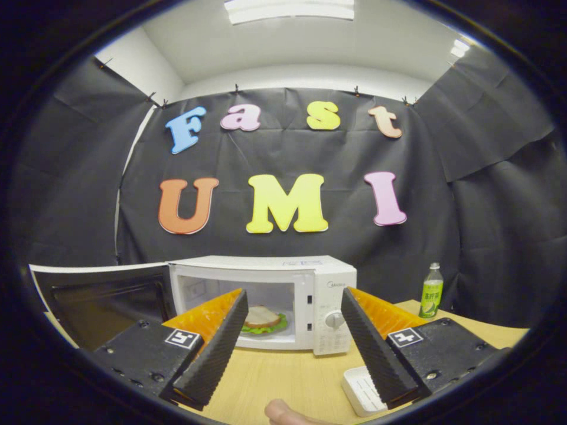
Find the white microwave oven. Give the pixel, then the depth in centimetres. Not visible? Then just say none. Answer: [321, 283], 32.9 centimetres
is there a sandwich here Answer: yes
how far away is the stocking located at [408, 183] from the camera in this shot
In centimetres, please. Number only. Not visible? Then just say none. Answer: none
